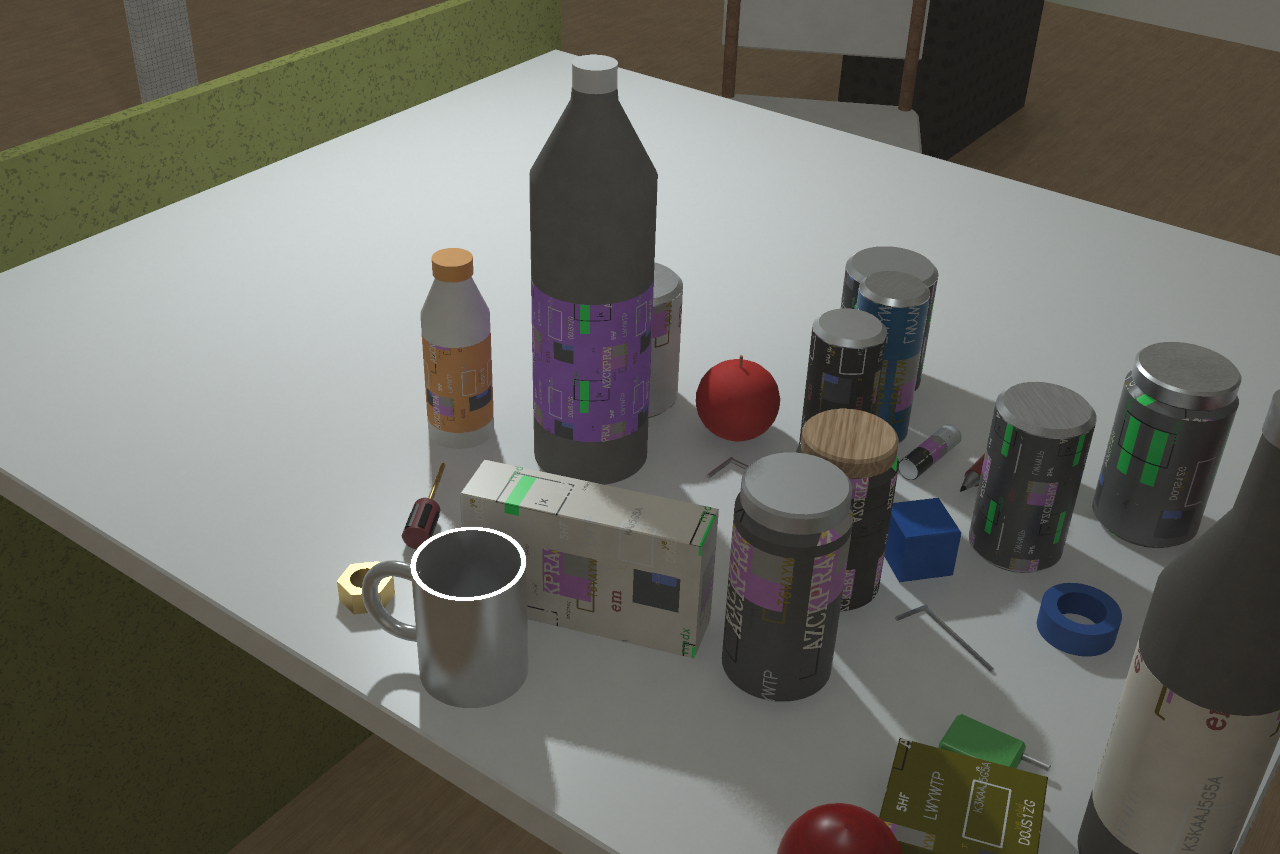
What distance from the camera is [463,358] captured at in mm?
1034

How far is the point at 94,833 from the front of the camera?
1.659 metres

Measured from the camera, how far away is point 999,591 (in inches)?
37.66

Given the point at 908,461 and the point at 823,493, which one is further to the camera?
the point at 908,461

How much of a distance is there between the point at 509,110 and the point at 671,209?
0.324 metres

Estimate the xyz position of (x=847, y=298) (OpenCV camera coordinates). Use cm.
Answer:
(16.8, -10.4, 112.1)

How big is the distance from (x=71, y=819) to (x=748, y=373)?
1053 mm

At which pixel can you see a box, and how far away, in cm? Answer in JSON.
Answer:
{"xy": [603, 554], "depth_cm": 86.8}

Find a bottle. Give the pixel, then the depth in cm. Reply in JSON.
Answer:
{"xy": [457, 354], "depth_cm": 103.1}

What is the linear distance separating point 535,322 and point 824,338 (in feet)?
0.675

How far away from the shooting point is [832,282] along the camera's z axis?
1.323 metres

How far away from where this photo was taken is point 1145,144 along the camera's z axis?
405.1cm

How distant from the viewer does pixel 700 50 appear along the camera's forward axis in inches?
181.75

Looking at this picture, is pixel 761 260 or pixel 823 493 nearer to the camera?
pixel 823 493

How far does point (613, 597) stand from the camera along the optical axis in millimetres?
885

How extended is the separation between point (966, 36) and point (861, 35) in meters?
0.927

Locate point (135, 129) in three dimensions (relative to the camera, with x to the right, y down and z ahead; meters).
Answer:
(-0.493, -0.291, 1.356)

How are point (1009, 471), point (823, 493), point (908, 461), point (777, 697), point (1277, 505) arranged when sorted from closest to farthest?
point (1277, 505) → point (823, 493) → point (777, 697) → point (1009, 471) → point (908, 461)

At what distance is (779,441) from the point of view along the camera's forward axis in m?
1.100
